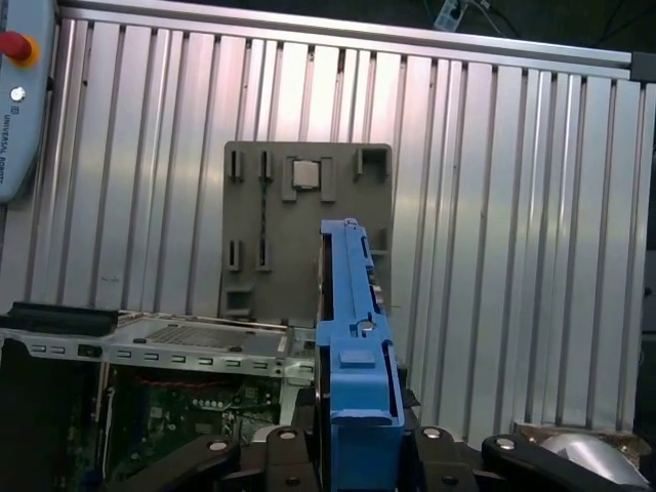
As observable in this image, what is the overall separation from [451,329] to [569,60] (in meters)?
0.384

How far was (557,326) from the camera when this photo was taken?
0.517 metres

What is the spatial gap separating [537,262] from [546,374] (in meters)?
0.143

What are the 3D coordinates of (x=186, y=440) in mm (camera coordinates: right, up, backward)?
(-163, -218, -467)

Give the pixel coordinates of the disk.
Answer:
[354, 328]

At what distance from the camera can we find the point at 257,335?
1.361 feet

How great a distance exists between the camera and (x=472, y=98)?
20.61 inches

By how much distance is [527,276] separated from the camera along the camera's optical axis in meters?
0.517

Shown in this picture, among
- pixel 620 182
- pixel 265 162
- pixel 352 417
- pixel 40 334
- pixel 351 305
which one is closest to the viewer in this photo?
pixel 352 417

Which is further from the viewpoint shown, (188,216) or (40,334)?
(188,216)

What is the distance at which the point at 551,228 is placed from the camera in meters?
0.520

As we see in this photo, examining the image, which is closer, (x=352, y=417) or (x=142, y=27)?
(x=352, y=417)

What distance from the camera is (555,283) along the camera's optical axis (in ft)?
1.701

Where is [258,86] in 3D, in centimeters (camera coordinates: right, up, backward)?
(-8.6, 21.1, -51.6)

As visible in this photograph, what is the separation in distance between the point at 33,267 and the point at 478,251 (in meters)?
0.556

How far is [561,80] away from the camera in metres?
0.528

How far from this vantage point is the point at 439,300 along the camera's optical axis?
0.512 meters

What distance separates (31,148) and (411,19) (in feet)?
4.254
